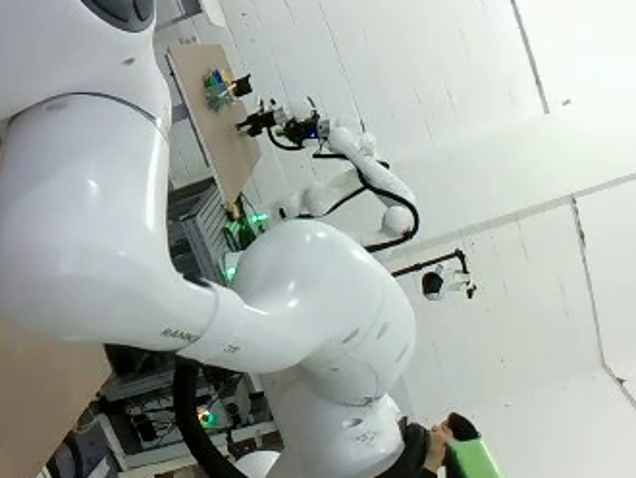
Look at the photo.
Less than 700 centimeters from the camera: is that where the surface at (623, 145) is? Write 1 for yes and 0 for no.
1
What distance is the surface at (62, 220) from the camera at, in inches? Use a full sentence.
The depth of the surface at (62, 220) is 12.7 inches.
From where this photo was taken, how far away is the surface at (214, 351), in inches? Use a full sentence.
The surface at (214, 351) is at a depth of 16.9 inches.
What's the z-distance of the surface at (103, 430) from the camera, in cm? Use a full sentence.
The surface at (103, 430) appears at a camera distance of 252.1 centimeters.
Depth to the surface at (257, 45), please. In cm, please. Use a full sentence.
The camera sees the surface at (257, 45) at a depth of 390.5 centimeters.
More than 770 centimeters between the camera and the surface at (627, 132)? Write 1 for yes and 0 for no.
0
